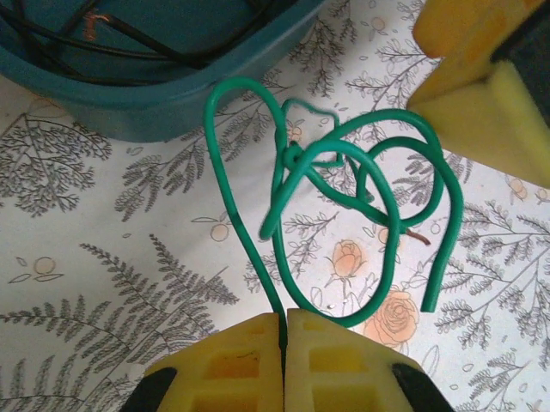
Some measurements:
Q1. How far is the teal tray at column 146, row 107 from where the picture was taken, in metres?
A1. 0.094 m

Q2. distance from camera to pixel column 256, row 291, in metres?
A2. 0.156 m

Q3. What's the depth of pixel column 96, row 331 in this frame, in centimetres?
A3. 13.7 cm

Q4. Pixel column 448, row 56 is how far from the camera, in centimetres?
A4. 8.0 cm

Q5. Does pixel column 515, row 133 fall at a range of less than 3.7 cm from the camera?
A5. no

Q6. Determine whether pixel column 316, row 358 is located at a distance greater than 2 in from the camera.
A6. yes

